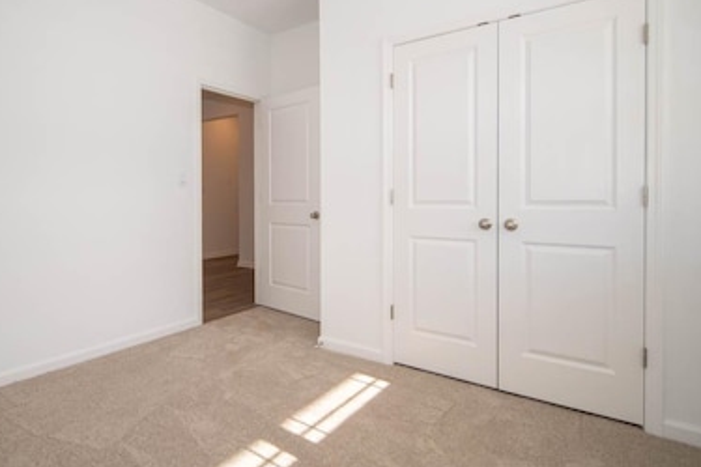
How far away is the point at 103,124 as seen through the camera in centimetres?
262

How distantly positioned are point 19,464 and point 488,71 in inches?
116

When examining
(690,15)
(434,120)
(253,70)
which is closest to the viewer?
(690,15)

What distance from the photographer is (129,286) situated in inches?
114

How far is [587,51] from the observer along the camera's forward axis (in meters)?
2.26

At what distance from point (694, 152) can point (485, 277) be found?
3.49 feet

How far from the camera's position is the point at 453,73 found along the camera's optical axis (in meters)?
2.54

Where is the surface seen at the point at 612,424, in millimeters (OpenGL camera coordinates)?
(1178, -879, -2358)

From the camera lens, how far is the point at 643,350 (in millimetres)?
2310

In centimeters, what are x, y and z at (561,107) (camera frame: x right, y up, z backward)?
(104, 67, -234)

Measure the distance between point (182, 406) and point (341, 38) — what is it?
8.24 feet

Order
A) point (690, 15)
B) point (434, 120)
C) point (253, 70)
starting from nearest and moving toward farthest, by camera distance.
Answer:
point (690, 15), point (434, 120), point (253, 70)

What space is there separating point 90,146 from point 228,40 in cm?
171

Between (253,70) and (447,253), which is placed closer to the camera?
(447,253)

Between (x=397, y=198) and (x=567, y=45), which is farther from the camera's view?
(x=397, y=198)

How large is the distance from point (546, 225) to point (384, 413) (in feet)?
4.23

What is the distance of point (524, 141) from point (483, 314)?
0.99 m

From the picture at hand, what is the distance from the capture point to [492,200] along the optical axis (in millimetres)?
2534

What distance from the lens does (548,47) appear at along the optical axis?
232 centimetres

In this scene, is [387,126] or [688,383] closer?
[688,383]

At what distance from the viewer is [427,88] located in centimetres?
262

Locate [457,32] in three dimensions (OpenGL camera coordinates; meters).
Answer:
(0.59, 1.19, -2.51)

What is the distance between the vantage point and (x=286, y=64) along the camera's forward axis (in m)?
3.96
